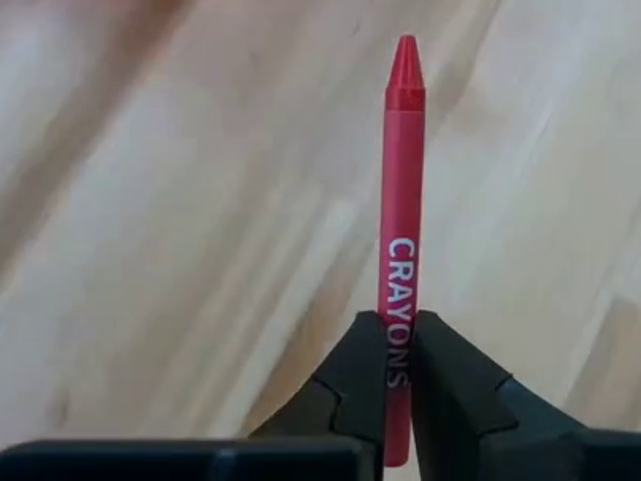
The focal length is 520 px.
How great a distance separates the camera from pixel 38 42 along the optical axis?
0.597 feet

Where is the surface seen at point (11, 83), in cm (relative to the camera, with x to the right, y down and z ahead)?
(-10.4, -5.3, 17.9)

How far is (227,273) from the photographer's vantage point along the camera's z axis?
6.83 inches

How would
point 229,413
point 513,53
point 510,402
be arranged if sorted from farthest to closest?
point 513,53
point 229,413
point 510,402

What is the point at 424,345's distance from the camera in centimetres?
8.5

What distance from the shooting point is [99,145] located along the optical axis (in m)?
0.178

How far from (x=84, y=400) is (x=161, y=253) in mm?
52

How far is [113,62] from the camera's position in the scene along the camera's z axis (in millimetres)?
182

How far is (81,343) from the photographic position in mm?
168

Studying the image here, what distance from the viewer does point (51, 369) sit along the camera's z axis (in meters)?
0.167

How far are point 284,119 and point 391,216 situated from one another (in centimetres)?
10.0

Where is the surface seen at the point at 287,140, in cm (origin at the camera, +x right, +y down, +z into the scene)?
(-1.1, -3.5, 18.1)

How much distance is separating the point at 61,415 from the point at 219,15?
0.474ft

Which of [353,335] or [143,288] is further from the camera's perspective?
[143,288]

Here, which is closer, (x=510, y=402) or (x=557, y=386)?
(x=510, y=402)

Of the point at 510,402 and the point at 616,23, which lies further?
the point at 616,23

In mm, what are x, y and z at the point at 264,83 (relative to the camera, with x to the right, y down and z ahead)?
(-20, -55, 184)

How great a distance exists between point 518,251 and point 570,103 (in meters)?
0.061

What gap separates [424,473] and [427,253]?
0.349ft

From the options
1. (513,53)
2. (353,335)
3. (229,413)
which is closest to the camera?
(353,335)

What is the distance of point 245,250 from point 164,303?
3.1cm

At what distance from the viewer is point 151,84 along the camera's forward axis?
0.596 ft

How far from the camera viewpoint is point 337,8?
0.189m
